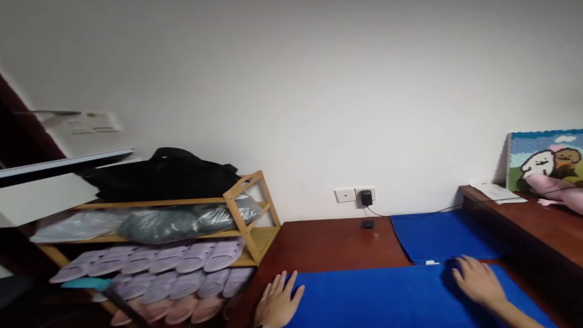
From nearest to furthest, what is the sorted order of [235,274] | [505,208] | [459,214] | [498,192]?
[505,208]
[498,192]
[459,214]
[235,274]

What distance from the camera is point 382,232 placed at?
70.3 centimetres

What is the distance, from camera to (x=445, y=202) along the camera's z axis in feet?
2.322

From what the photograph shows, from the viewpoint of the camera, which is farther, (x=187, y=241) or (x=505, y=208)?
(x=187, y=241)

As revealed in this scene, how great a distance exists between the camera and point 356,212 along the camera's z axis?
2.730 feet

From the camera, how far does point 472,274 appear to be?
1.252 feet

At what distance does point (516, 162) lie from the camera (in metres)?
0.515

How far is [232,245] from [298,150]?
1.890ft

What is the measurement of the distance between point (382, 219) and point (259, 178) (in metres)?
0.571

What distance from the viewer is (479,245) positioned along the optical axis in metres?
0.499

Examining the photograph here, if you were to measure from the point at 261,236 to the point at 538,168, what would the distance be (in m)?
1.161

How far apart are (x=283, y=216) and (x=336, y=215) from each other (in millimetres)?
256

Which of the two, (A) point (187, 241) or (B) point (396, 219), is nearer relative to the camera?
(B) point (396, 219)

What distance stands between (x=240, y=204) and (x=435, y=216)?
2.586 feet

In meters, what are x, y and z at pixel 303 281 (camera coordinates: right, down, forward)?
(0.045, 0.512, 0.648)

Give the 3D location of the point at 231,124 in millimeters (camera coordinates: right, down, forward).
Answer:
(-280, -261, 1091)

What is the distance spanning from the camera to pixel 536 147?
1.560ft

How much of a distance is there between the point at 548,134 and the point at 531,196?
313mm

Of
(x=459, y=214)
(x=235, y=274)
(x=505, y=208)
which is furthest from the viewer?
(x=235, y=274)

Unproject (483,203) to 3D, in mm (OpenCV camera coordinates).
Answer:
(690, 199, 530)

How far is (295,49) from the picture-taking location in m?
1.137

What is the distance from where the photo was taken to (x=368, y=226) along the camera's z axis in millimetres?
768

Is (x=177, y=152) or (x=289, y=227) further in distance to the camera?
(x=289, y=227)
